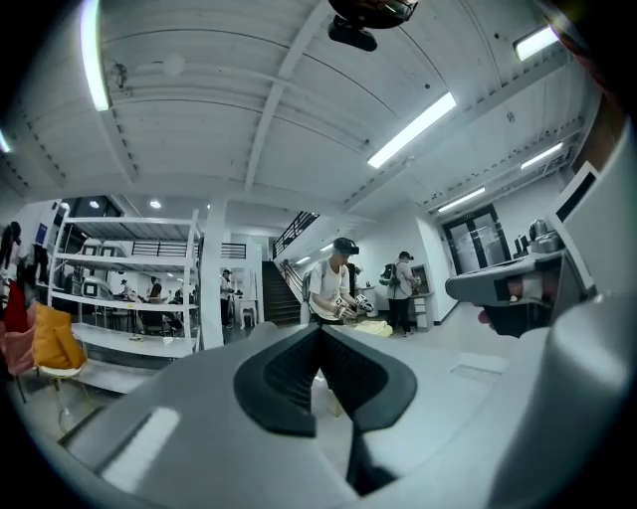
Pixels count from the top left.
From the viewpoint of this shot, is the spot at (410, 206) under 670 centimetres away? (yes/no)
Yes
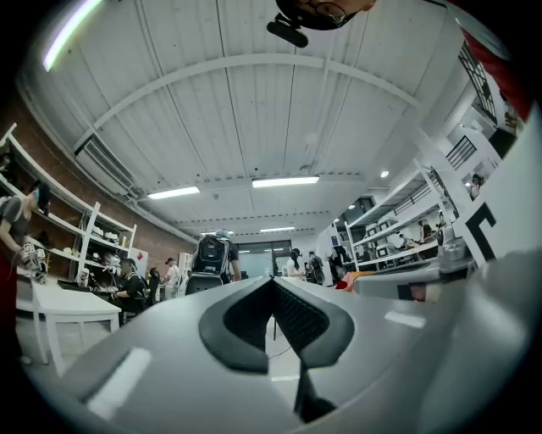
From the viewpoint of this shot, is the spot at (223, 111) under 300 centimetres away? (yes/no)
Yes
